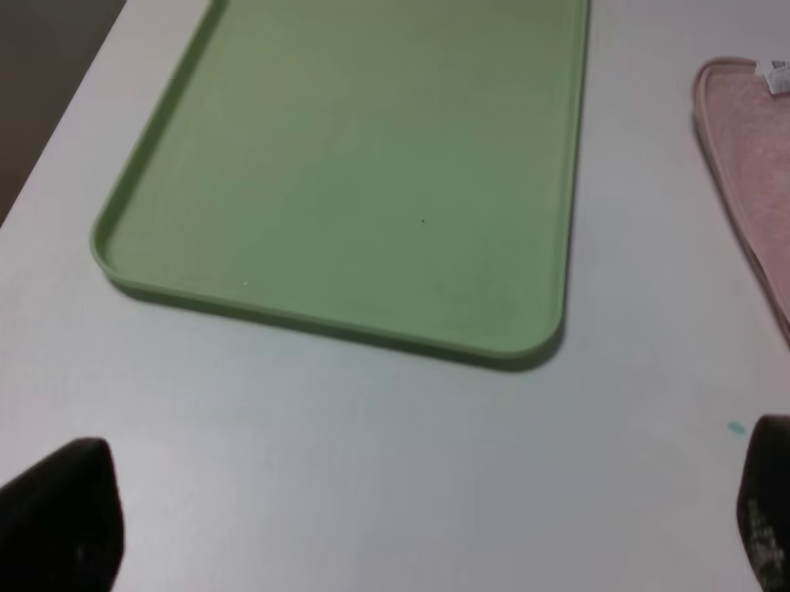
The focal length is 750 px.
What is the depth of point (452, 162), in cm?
45.5
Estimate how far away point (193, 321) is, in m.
0.39
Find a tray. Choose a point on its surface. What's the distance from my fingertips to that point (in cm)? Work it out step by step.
Where the fingertips would meet: at (421, 483), depth ≈ 12.4 cm
Tray: at (352, 167), depth ≈ 44.8 cm
Forward = object depth − fingertip depth = 44.8 − 12.4 = 32.4 cm
Right of the fingertips ≈ -3.2 cm
Down from the fingertips ≈ -11.0 cm
Straight-line distance = √(forward² + right² + down²) = √(32.4² + (-3.2)² + (-11.0)²) = 34.4 cm
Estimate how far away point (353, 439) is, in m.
0.35
